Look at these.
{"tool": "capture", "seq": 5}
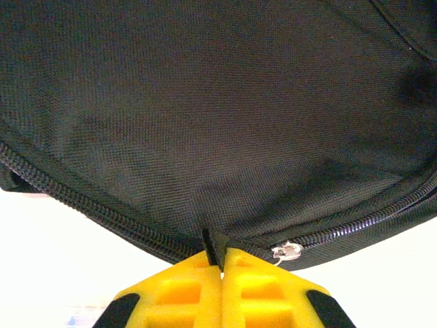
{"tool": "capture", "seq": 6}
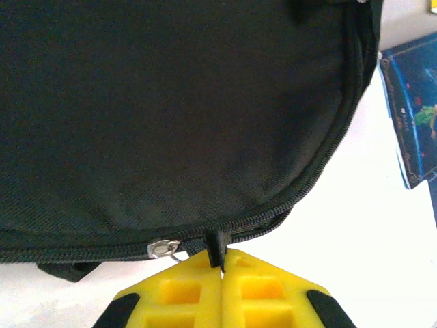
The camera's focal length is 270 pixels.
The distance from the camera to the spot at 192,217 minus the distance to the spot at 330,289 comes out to -12.3 cm.
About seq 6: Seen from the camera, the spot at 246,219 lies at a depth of 13.9 cm.
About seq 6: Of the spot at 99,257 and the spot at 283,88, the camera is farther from the spot at 283,88.
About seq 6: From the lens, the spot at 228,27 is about 19.3 cm away.
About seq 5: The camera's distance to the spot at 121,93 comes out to 15.2 cm.
